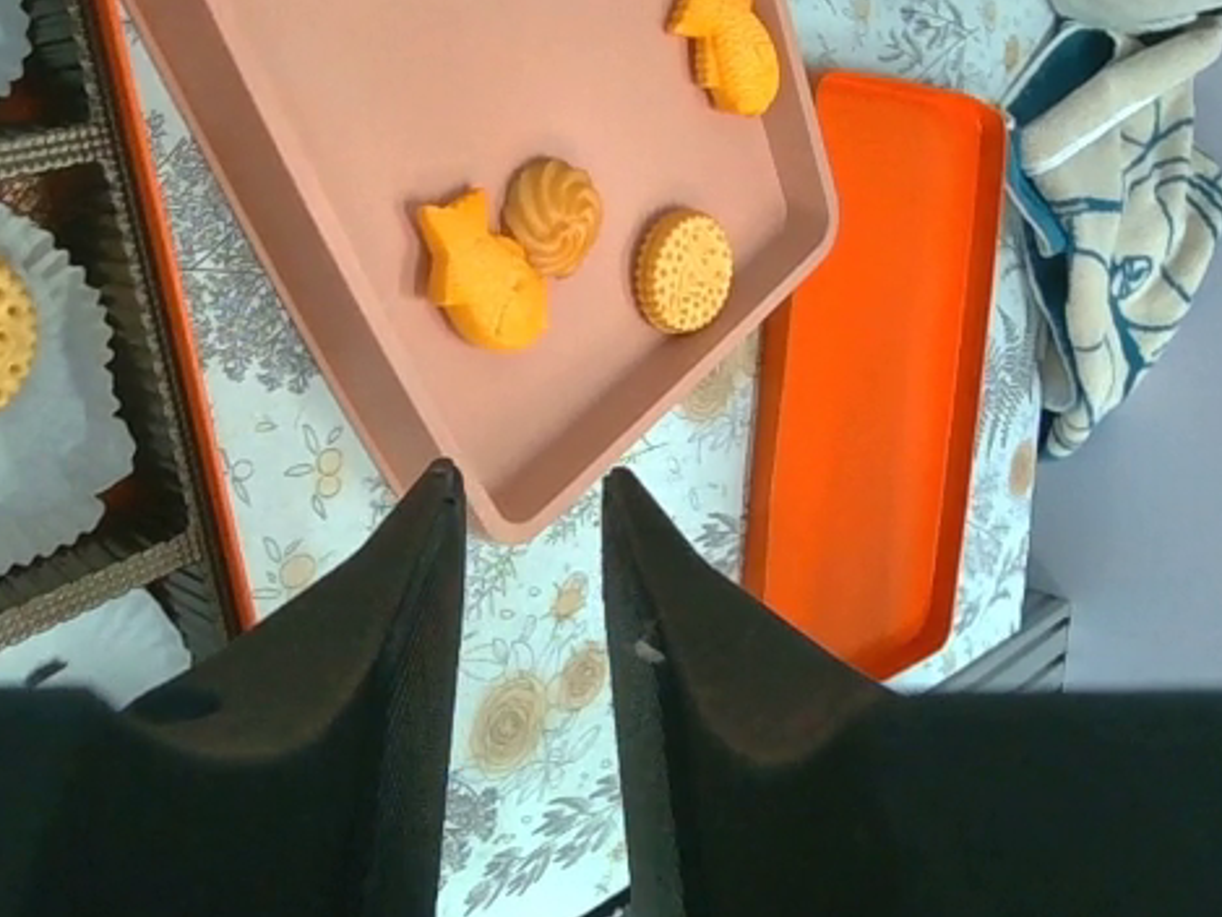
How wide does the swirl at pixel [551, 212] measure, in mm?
35 mm

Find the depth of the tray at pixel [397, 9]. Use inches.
13.5 in

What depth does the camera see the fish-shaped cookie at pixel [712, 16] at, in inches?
16.7 in

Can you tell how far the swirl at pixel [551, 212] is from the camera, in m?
0.380 m

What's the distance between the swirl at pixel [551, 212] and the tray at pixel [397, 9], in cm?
8.4 cm

